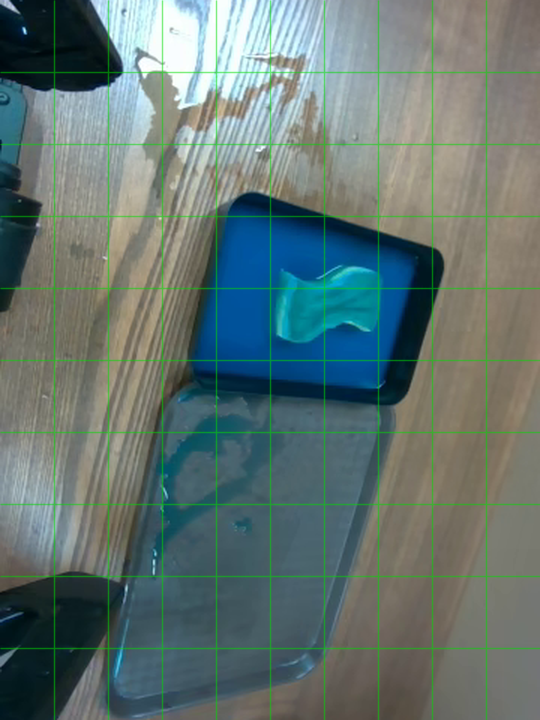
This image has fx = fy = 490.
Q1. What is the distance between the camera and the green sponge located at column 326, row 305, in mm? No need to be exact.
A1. 497 millimeters

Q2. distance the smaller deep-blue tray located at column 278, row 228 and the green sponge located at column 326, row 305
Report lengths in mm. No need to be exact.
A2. 91 millimeters

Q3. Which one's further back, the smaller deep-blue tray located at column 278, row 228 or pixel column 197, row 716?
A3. pixel column 197, row 716

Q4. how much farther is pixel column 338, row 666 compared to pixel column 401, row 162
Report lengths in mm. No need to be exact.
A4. 203 millimeters

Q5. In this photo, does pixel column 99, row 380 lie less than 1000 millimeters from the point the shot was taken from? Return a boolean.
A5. true

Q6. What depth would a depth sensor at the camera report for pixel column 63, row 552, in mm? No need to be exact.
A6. 487 millimeters

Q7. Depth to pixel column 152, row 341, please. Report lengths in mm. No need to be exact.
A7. 462 millimeters

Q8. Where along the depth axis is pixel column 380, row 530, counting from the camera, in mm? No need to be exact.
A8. 682 millimeters

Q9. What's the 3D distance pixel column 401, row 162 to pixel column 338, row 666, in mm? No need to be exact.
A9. 694 millimeters

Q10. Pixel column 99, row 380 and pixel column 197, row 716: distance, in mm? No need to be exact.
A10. 467 millimeters

